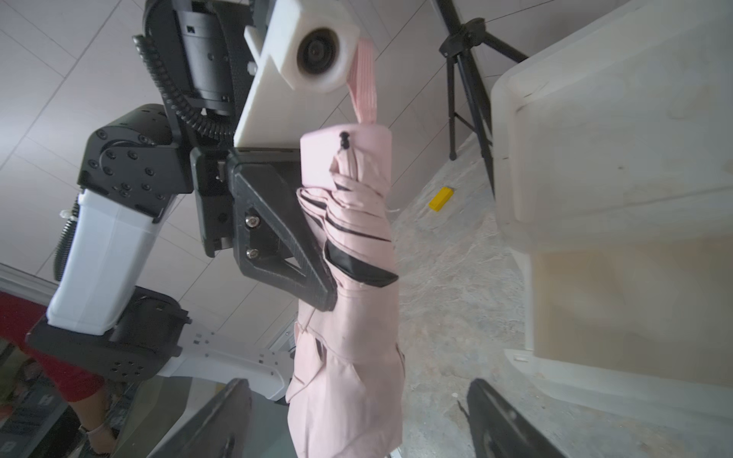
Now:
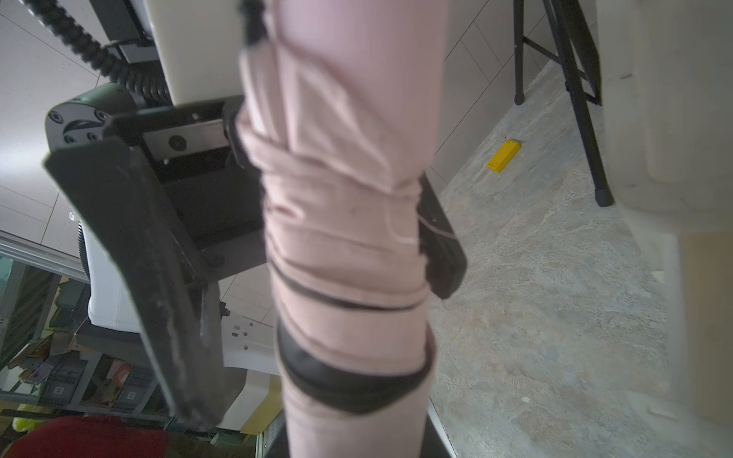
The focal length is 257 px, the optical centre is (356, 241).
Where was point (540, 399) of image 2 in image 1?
[465, 393]
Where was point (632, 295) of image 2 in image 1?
[524, 307]
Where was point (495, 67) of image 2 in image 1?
[435, 129]
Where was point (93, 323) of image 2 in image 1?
[50, 323]
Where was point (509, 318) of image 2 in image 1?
[443, 329]
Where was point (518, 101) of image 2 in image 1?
[452, 157]
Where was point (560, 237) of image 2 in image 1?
[480, 264]
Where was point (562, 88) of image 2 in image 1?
[480, 154]
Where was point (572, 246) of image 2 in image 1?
[488, 271]
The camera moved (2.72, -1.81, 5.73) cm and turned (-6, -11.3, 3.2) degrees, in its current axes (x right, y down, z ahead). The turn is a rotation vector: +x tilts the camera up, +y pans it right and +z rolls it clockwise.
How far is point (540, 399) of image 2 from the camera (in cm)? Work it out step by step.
Match in image 1: (465, 393)
Lens distortion: small, but non-square pixels can throw off triangulation
Depth by eye ≈ 33.1 cm
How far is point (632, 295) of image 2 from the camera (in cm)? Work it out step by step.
Match in image 1: (524, 307)
Lens distortion: small
Without the rotation = (524, 307) rotated by (6, 11.3, -3.2) degrees = (607, 275)
Parallax in x = 607 - 632 = -25 px
Pixels from centre = 607 - 356 = 251 px
Depth = (focal length * move right - pixels from centre * move ahead) / parallax = (257 * 2.72 - 251 * 5.73) / (-25) = (699.04 - 1438.23) / (-25) = -739.19 / (-25) = 29.6 cm
